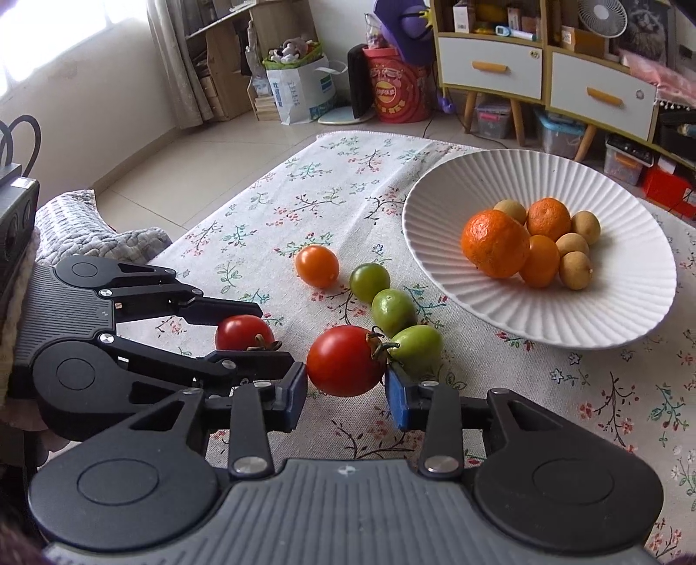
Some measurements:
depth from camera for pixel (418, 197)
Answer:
~229 millimeters
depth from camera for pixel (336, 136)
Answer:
~433 millimeters
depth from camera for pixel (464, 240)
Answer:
~186 millimeters
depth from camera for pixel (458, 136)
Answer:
~1054 millimeters
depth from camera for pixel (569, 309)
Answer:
~161 millimeters
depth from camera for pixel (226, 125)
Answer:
~1768 millimeters
